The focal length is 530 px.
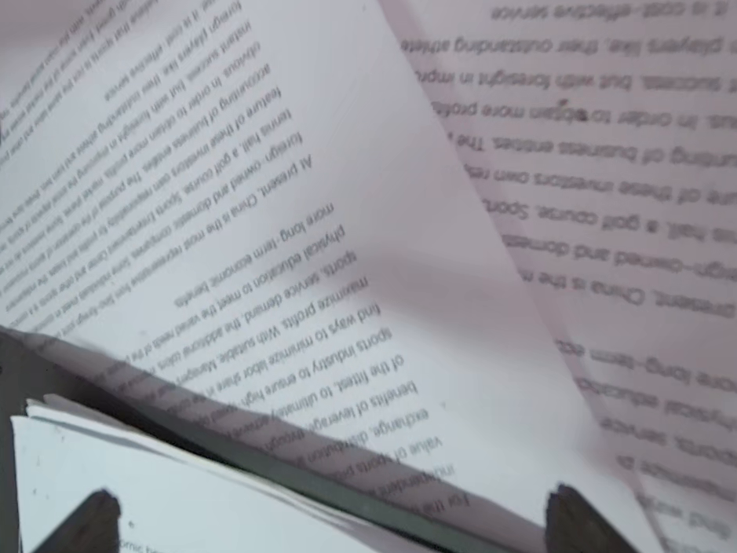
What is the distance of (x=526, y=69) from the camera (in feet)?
0.361

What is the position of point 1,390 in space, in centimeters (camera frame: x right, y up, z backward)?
(-13.6, -3.9, -18.9)

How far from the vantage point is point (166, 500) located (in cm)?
15.1

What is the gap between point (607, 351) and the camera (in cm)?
11.2

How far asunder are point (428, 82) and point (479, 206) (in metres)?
0.029

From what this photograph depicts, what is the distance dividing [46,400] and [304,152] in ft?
0.372

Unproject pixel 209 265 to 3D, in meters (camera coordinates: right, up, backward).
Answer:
(-0.046, 0.003, -0.148)

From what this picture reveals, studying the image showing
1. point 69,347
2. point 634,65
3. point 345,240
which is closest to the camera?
point 634,65

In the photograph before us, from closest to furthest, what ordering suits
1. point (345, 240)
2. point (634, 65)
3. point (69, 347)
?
point (634, 65) → point (345, 240) → point (69, 347)

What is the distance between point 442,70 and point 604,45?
0.032 metres

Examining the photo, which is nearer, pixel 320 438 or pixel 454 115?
pixel 454 115

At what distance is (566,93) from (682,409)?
0.202 ft

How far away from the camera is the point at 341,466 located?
0.139m

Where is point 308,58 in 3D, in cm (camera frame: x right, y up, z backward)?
(-1.5, 5.2, -12.8)

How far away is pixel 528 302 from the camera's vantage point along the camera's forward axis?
117 mm

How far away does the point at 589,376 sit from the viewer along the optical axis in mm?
115

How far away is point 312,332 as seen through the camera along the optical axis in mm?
138

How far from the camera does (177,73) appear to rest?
0.473 feet

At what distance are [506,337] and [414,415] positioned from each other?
2.9 centimetres

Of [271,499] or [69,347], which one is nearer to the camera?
[271,499]

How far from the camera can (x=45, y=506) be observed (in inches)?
6.57

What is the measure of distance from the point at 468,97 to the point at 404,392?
0.066m
